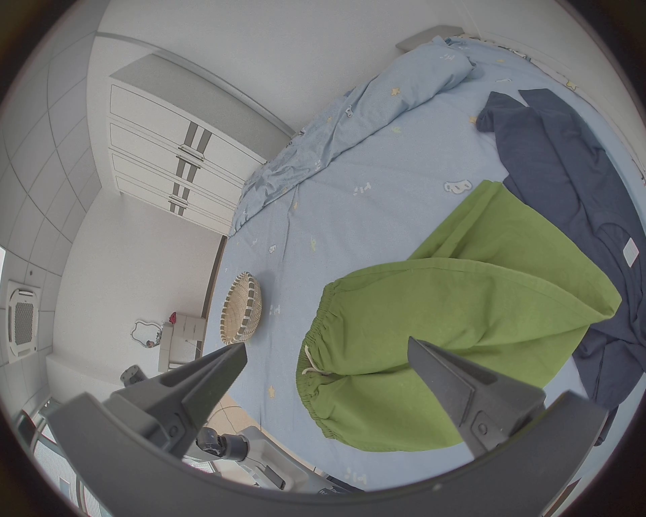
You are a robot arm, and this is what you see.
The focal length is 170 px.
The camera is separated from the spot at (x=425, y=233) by 281 mm.
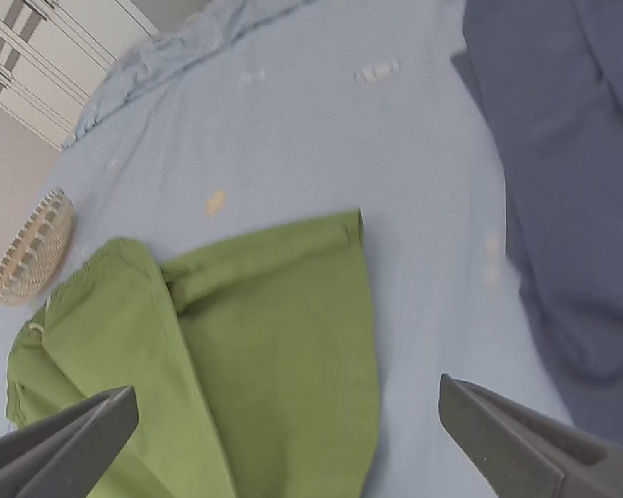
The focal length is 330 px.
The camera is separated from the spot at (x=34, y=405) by 279 mm.
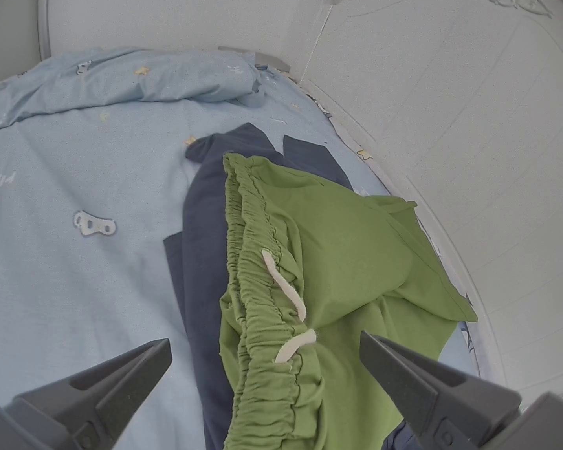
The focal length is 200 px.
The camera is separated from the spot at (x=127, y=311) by 140 mm.
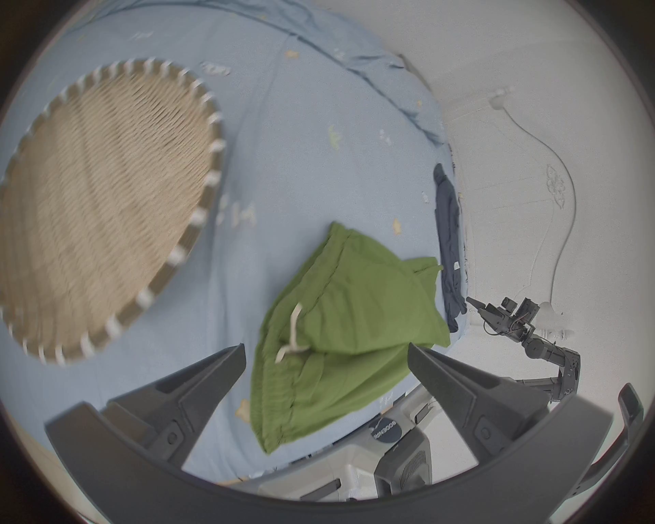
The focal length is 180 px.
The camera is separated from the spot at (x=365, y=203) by 318 mm.
